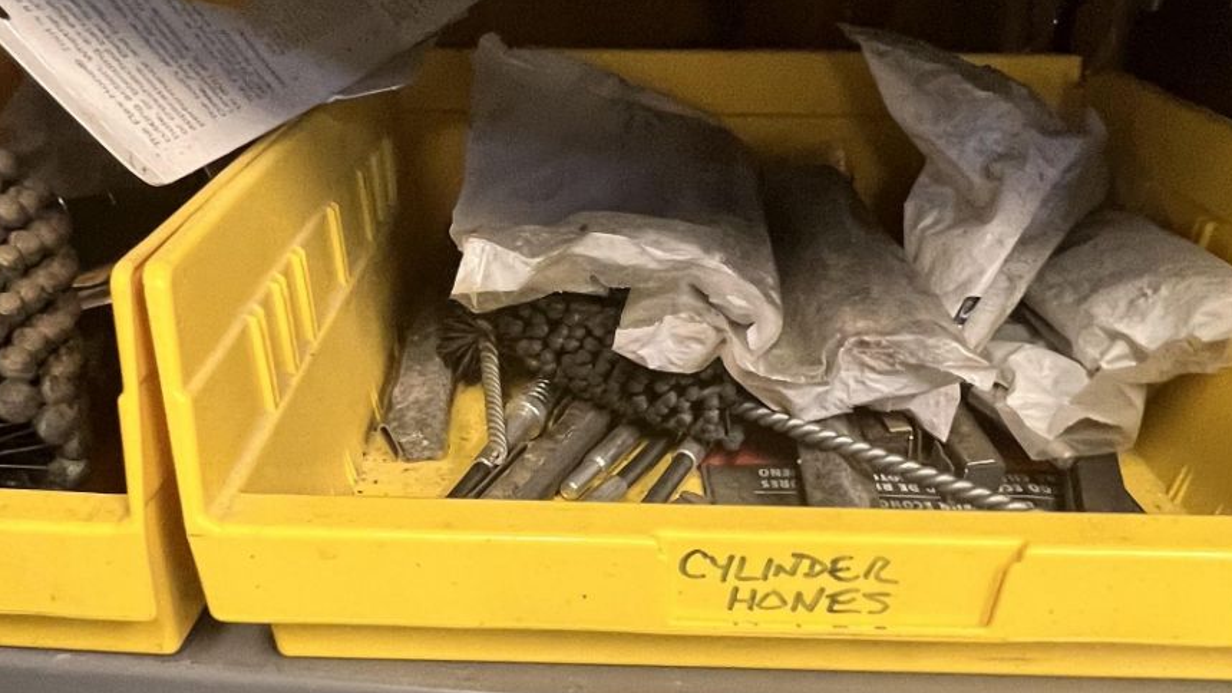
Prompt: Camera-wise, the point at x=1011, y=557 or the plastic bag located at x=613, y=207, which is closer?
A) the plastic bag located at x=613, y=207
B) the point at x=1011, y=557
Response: B

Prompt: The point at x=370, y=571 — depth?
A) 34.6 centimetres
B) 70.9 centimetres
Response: A

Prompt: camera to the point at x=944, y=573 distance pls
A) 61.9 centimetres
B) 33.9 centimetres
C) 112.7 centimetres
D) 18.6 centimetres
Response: B

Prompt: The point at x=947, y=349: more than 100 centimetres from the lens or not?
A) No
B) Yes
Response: A

